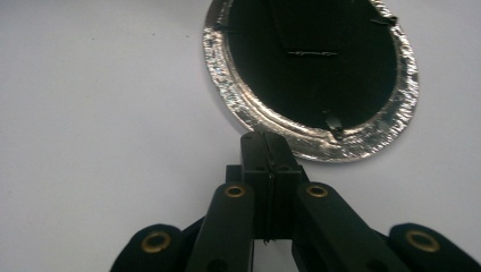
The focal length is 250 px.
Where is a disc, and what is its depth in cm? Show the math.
Location: (311, 68)
Edges: (212, 81), (418, 81)
Size in pixels = 418 - 212 = 206 px
Real size ≈ 12.0 cm
Depth = focal length * real size / size in pixels = 250 * 12.0 / 206 = 14.6 cm
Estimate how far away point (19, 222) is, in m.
0.10
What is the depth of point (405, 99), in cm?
13.7
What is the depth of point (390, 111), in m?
0.13
